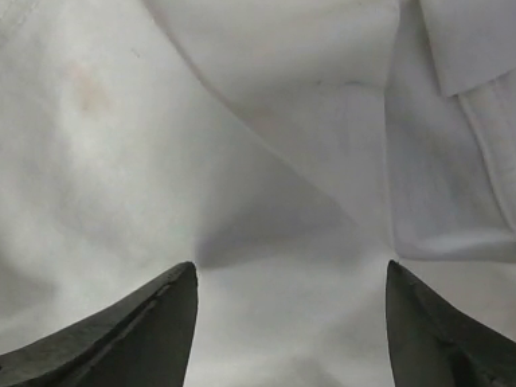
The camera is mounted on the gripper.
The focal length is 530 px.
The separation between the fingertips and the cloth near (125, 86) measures 2.6 inches.
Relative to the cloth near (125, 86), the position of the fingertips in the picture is lower.
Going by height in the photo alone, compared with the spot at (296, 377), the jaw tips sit higher.
